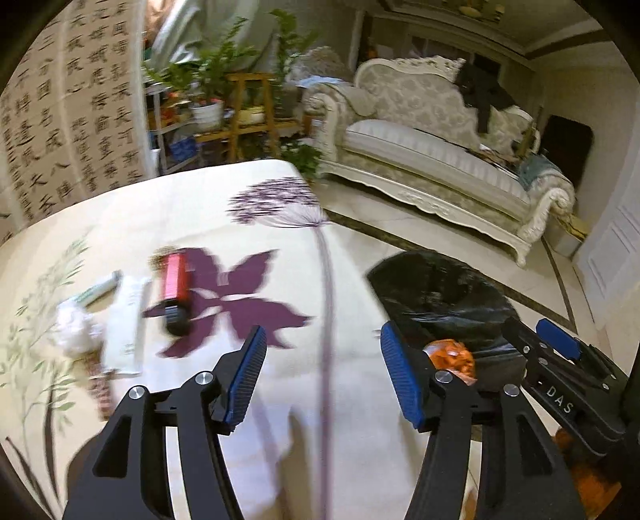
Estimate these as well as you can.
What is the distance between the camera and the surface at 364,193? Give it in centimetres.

159.8 centimetres.

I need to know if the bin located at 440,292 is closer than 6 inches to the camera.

No.

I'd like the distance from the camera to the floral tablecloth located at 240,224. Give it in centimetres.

24.7 centimetres.

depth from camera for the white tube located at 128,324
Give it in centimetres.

14.8 centimetres.

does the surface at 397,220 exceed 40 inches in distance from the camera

Yes.

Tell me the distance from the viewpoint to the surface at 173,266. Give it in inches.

6.8 inches.

